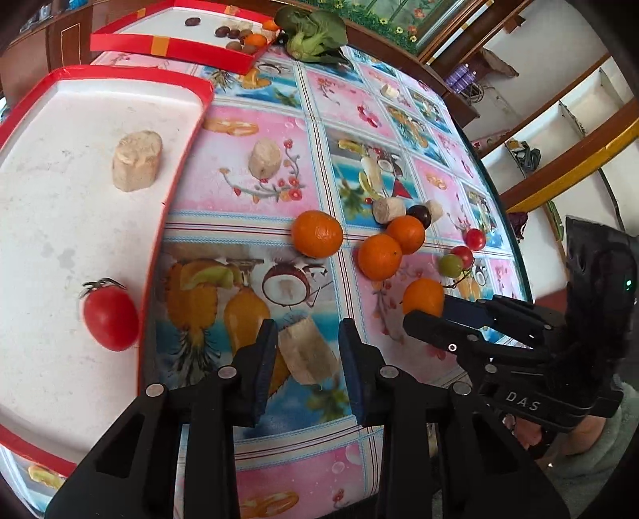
The beige banana chunk measures 3 cm across.
The straight-line distance between the beige banana chunk located at (308, 351) and the cherry tomato located at (110, 317) is 11 cm.
The cherry tomato has a depth from the camera of 9 cm.
From the viewpoint of this photo, the beige banana chunk is 14 cm away.
